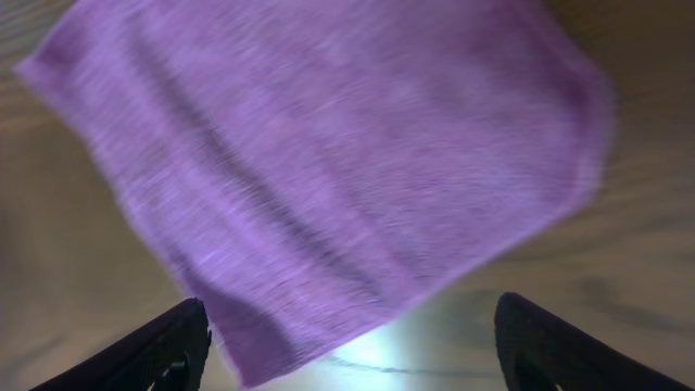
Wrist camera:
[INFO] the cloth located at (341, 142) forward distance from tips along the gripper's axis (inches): 6
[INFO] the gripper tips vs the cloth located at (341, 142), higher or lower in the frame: lower
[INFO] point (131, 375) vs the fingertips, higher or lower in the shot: lower
